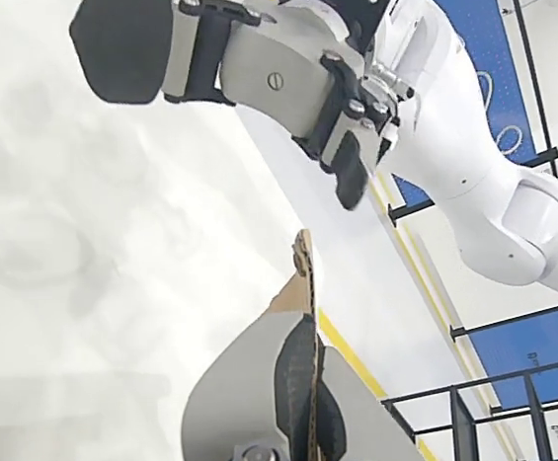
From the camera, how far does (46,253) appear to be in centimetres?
33.6

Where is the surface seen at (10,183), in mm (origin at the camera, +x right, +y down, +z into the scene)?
(-175, -30, 333)

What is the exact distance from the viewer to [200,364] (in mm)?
427

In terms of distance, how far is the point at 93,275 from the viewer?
0.363 metres

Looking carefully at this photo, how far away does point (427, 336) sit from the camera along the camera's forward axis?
3.368 m

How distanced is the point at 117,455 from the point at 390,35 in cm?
34.4

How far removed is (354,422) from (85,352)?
11.04 inches

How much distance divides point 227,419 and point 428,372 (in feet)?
10.919

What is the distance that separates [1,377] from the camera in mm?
271

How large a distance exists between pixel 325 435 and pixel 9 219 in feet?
0.958

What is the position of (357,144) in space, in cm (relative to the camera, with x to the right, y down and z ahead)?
(4.0, -4.3, 25.9)

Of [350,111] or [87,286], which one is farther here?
[87,286]

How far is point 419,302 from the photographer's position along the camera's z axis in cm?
347.1

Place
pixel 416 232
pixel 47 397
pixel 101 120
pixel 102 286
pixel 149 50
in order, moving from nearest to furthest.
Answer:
pixel 149 50, pixel 47 397, pixel 102 286, pixel 101 120, pixel 416 232

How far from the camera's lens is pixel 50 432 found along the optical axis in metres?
0.280

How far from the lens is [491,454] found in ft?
10.487

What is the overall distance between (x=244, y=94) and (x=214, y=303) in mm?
255

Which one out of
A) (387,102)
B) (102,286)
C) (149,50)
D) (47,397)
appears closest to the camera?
(149,50)

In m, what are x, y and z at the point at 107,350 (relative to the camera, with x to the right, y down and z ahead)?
(-0.126, 0.086, 0.344)

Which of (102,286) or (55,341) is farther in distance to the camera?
(102,286)

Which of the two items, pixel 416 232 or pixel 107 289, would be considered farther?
pixel 416 232

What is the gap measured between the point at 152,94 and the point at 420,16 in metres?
0.228

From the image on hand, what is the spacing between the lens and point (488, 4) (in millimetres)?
2717
